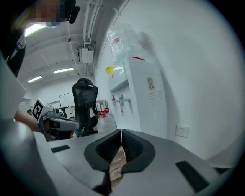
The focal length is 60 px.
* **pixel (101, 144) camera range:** 0.062 m
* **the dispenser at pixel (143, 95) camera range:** 0.234 m
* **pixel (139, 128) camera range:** 0.222 m
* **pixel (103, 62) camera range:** 1.484 m
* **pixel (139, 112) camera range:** 0.215 m
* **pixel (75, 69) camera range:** 2.838 m
